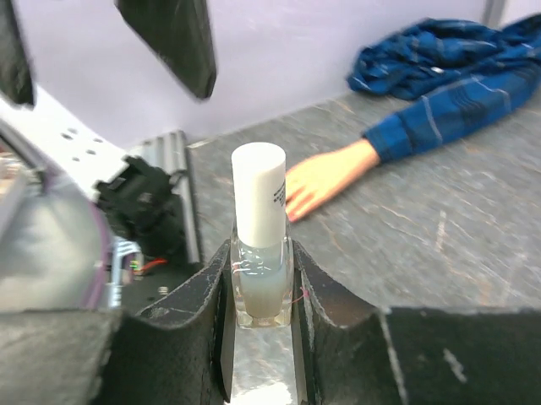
Who's farther from the camera here, the blue plaid sleeve at (439,117) or the white cap at (259,192)? Use a full sentence.
In this photo, of the blue plaid sleeve at (439,117) and the white cap at (259,192), the more distant one is the blue plaid sleeve.
Distance from the white cap at (259,192) to the blue plaid sleeve at (439,117)? Use a full sentence.
Measured in 3D, the distance from the blue plaid sleeve at (439,117) to the white cap at (259,192) is 0.492 meters.
Can you tell me whether the spot at (171,189) or the spot at (451,117) is closer to the camera? Use a full sentence.
Looking at the spot at (171,189) and the spot at (451,117), what sits nearer the lens is the spot at (171,189).
depth from camera for the spot at (22,17)
Use a full sentence.
Measured from the camera, the spot at (22,17) is 0.522 meters away.
